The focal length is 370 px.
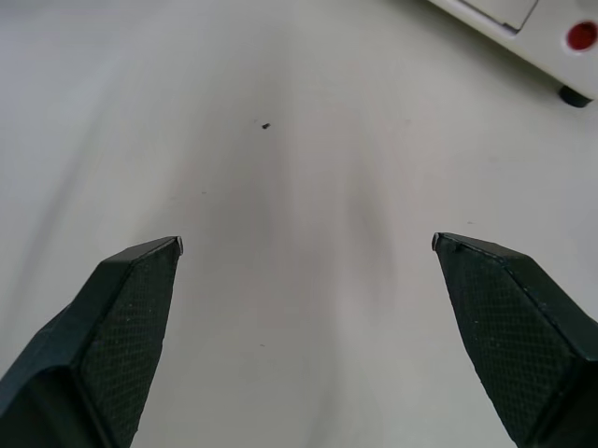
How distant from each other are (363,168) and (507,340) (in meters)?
0.120

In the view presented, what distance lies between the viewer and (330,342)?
0.132 m

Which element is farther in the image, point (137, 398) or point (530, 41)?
point (530, 41)

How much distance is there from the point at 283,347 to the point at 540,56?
201 millimetres

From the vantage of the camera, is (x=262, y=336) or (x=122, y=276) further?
(x=262, y=336)

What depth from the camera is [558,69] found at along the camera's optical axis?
193 mm

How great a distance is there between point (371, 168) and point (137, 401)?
14.2 cm

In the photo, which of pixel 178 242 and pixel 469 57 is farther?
pixel 469 57

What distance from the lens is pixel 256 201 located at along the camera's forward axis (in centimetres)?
16.7

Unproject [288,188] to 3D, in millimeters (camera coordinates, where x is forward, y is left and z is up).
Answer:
(172, 3, 17)

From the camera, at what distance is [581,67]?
0.611ft

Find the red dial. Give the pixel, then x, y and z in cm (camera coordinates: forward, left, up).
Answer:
[581,35], at (17.9, -14.1, 9.2)

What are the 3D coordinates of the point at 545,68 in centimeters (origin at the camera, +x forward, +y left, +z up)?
(19.7, -13.6, 8.4)

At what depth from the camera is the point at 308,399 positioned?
0.120 meters

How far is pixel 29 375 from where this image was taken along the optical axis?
5.3cm

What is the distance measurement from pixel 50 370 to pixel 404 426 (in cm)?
9.8

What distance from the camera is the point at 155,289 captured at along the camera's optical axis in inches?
3.26

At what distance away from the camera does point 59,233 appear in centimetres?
15.0
